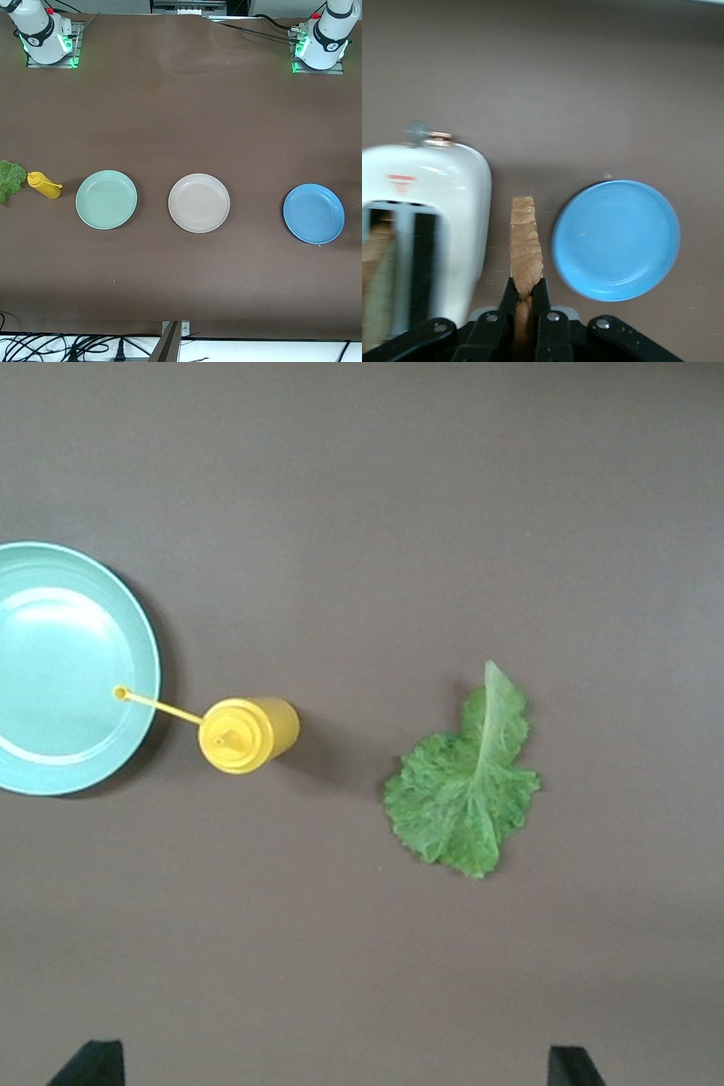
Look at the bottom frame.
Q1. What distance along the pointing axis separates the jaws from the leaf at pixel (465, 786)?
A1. Close to 0.43 m.

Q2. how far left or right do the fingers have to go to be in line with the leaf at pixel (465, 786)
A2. My estimate is 0.08 m to the right.

